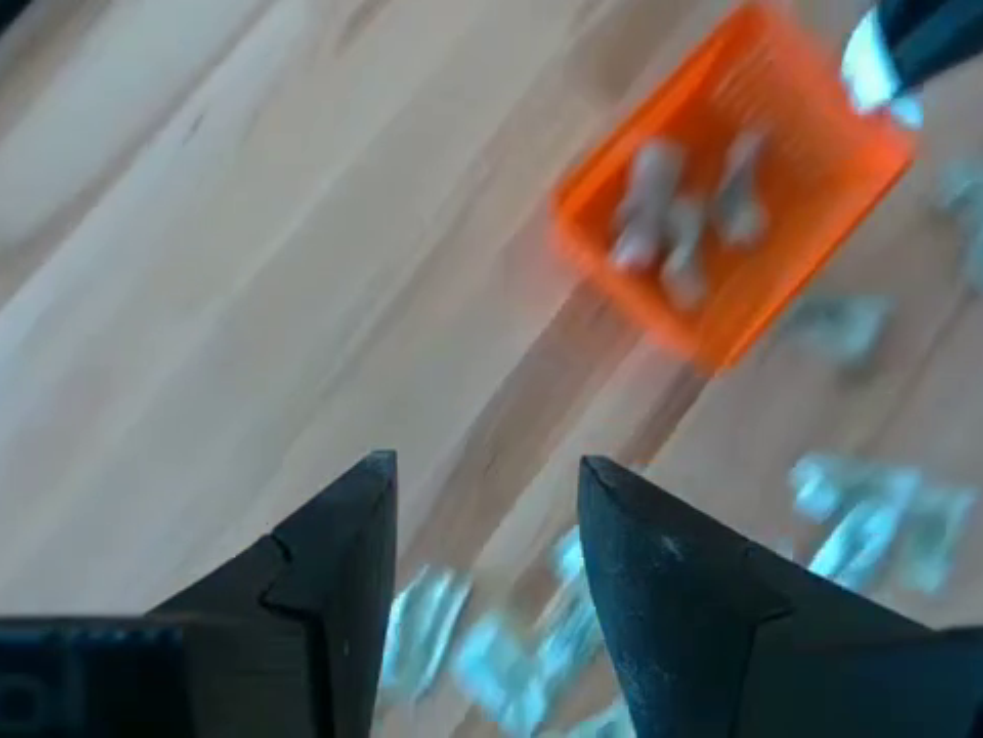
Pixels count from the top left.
For the fingers to point straight at the orange bin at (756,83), how much horizontal and vertical travel is needed? Roughly is fine.
=> Roughly 16 centimeters to the right and 8 centimeters up.
Question for the scene: gripper goes 40 centimeters ahead in its facing direction — is the orange bin still beyond it? Yes or no?
=> No.
